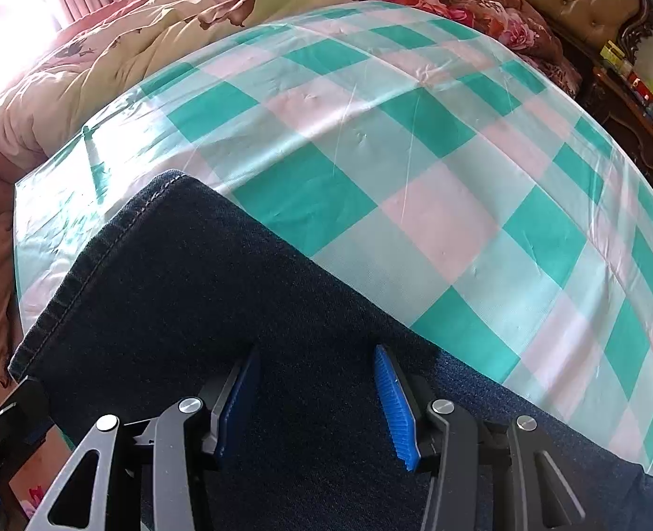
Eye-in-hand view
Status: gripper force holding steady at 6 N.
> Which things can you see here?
There is dark denim, a shiny checked sheet, some rumpled bedding, carved dark wood furniture and black grippers with blue pads.
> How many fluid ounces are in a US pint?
A US pint holds 16 US fluid ounces.
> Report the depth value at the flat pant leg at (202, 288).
Roughly 4.0 inches.
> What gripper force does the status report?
6 N
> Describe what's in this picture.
Two black grippers with blue pads are held over a piece of dark denim lying on a glossy green, white and pink checked sheet, with rumpled fabric behind it.
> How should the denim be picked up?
Pinch it by a stitched edge or corner and lift slowly so it doesn't drag the slippery sheet with it.
